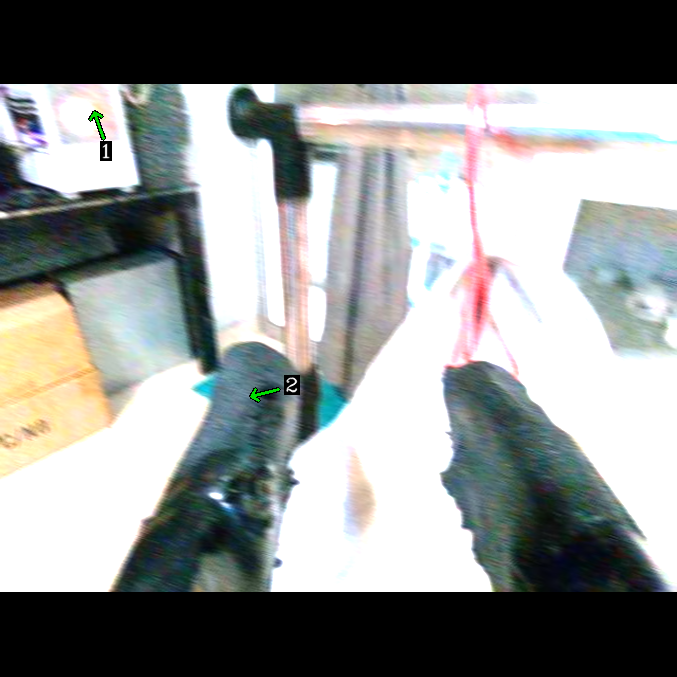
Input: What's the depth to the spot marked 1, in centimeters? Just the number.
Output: 100.6
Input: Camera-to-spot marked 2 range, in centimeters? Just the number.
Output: 7.5
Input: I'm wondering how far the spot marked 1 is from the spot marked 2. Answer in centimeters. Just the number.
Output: 122.2
